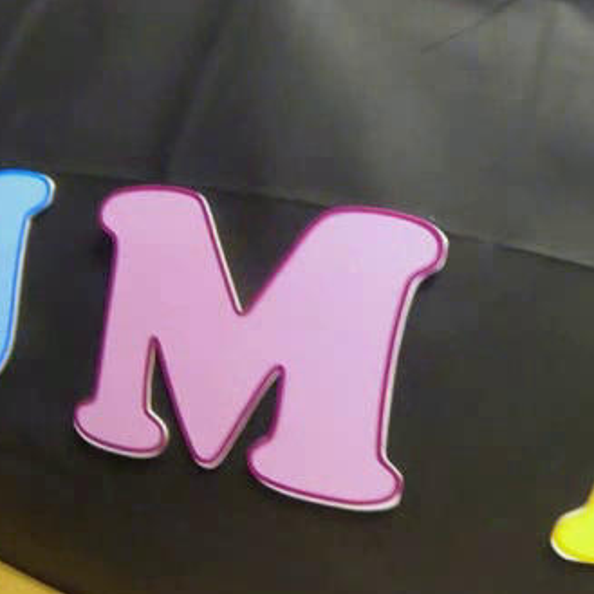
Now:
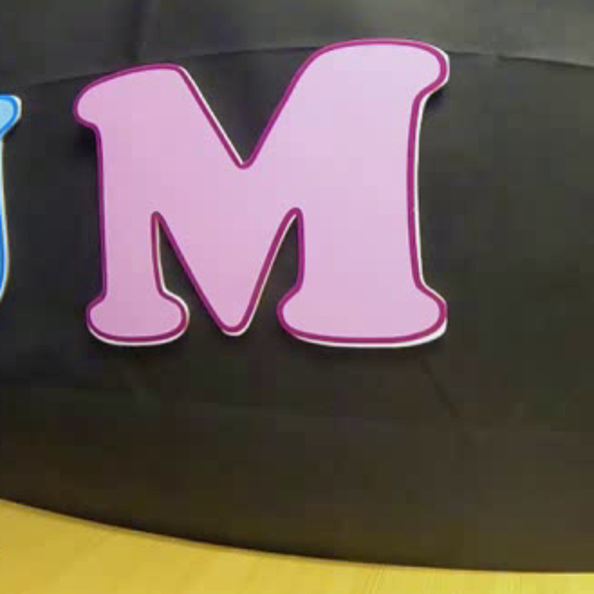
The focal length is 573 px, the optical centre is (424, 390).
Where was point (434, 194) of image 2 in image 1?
[409, 372]
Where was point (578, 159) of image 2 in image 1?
[553, 356]
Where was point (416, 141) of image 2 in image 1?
[401, 322]
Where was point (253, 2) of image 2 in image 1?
[281, 141]
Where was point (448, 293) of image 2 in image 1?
[406, 470]
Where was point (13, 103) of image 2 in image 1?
[47, 186]
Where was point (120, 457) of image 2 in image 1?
[81, 541]
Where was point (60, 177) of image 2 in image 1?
[75, 276]
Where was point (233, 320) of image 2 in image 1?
[207, 453]
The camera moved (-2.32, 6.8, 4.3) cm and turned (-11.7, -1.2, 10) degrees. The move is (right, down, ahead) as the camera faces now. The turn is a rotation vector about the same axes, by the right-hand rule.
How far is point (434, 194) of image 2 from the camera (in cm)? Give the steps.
Same point in image 1: (409, 372)
Lens distortion: too large to triangulate
Estimated depth ~ 45.9 cm
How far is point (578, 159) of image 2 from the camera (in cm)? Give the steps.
Same point in image 1: (553, 356)
Lens distortion: too large to triangulate
Estimated depth ~ 44.0 cm
